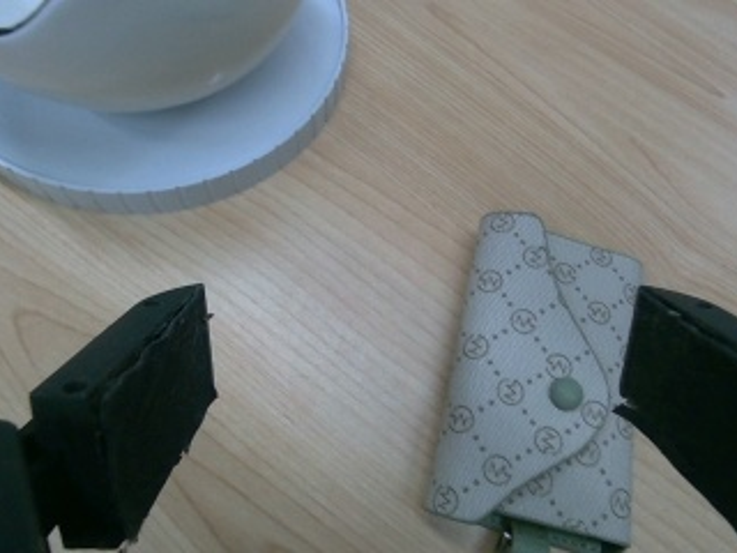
The point at (x=394, y=339) and the point at (x=701, y=229): which one is nearer to the camera? The point at (x=394, y=339).
The point at (x=519, y=167) and the point at (x=641, y=443): which one is nearer to the camera? The point at (x=641, y=443).
The patterned key pouch at (x=535, y=374) and the point at (x=104, y=385): which one is nearer to the camera? The point at (x=104, y=385).
